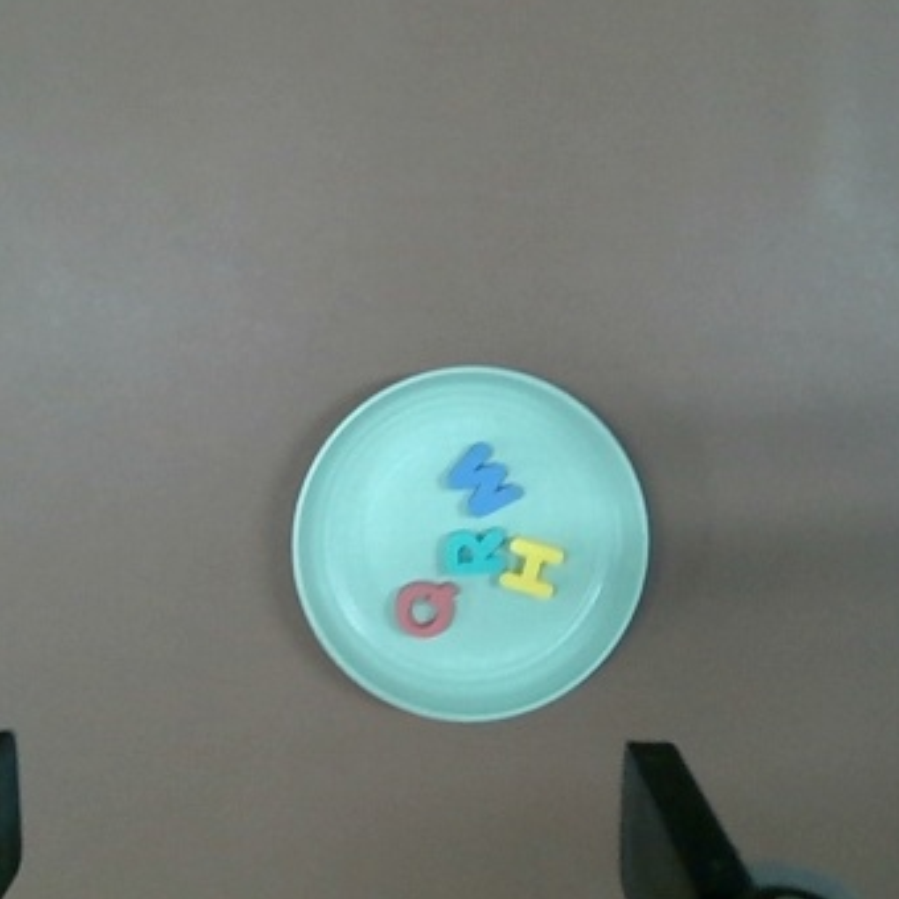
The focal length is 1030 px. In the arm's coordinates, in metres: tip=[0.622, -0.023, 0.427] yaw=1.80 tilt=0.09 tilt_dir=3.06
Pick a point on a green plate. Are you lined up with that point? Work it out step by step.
Green plate: at (382, 506)
Spot straight below the gripper: (350, 512)
Offset right in the picture: about 0.019 m
Offset up in the picture: about 0.003 m
Picture right, in the arm's axes = (cos(yaw), sin(yaw)) = (cos(1.80), sin(1.80)) = (-0.227, 0.974)
Picture up, in the arm's axes = (-sin(yaw), cos(yaw)) = (-0.974, -0.227)
Move = offset right * picture right + offset up * picture up = 0.019 * (-0.227, 0.974) + 0.003 * (-0.974, -0.227) = (-0.007, 0.018) m
Target = tip + move = (0.622, -0.023) + (-0.007, 0.018) = (0.615, -0.005) m
Distance to move = sqrt((-0.007)^2 + 0.018^2) = 0.019 m
Lined up (within 0.02 m)? 0.019 < 0.02, so yes
